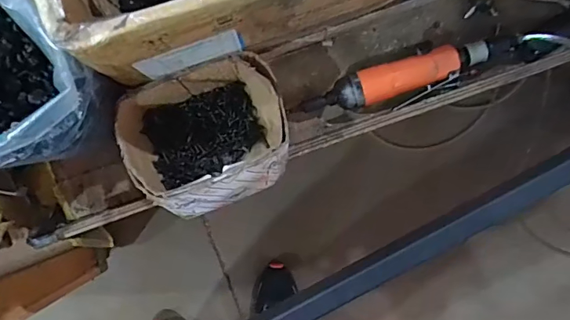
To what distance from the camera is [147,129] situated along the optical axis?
1.804ft

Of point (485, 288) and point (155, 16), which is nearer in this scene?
point (155, 16)

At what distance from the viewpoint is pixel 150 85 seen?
50.0 centimetres

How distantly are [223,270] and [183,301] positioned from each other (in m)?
0.126

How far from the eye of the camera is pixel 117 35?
0.362 metres

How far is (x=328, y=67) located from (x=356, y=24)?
0.196 ft

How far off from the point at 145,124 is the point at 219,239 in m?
0.721

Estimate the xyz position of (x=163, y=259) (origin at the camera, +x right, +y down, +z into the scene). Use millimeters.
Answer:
(-313, 255, 1221)

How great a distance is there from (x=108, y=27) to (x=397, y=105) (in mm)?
344

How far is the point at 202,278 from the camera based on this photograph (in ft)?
4.017

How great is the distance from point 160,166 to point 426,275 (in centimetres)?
90.0

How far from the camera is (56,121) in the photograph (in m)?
0.395

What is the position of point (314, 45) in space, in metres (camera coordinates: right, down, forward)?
(0.035, -0.139, 0.584)

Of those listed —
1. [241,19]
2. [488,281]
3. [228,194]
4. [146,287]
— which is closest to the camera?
[241,19]

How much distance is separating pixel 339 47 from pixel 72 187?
1.198 ft

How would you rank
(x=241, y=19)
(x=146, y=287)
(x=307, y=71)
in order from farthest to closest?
(x=146, y=287) > (x=307, y=71) > (x=241, y=19)

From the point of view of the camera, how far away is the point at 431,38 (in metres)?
0.597

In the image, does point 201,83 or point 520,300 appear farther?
point 520,300

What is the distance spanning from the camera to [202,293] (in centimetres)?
121.8

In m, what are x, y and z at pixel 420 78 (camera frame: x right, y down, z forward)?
(0.156, -0.094, 0.556)

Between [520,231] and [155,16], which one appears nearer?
[155,16]

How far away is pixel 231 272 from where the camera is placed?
4.004 ft

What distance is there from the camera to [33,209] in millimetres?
569
